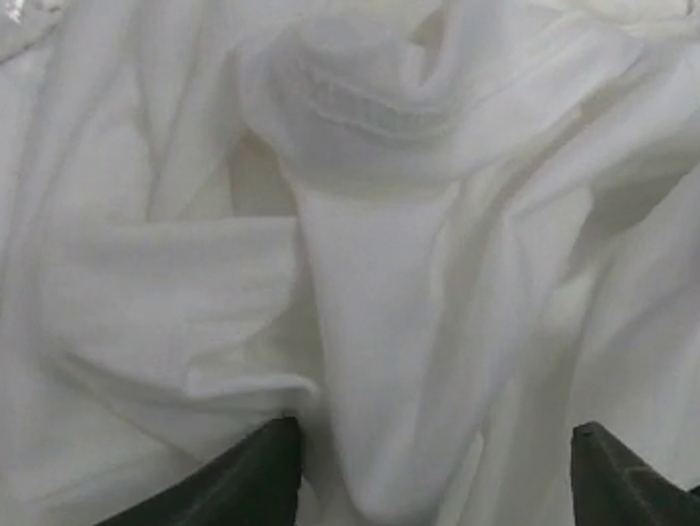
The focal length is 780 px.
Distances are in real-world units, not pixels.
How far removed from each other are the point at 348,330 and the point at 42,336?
49 millimetres

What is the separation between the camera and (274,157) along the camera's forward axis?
0.14m

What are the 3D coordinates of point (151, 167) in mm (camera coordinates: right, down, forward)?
(-34, -16, 146)

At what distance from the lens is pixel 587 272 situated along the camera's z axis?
0.17m

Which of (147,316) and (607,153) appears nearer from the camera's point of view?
(147,316)

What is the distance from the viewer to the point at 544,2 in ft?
0.55

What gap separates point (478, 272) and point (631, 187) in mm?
47

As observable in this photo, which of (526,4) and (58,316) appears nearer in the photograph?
(58,316)

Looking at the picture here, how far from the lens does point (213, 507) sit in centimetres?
10.2

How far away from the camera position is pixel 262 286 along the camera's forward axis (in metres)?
0.14

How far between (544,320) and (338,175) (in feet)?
0.19

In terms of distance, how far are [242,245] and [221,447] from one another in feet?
0.13

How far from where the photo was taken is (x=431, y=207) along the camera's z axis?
14.3cm

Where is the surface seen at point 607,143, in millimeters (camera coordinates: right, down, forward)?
(53, -25, 157)

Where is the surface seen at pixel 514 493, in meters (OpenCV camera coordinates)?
(0.035, 0.050, 0.161)

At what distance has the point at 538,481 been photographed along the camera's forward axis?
6.29 inches

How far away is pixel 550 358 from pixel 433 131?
0.188 ft

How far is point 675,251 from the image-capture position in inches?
6.09

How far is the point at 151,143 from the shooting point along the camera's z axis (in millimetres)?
146

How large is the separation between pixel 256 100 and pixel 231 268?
1.11 inches
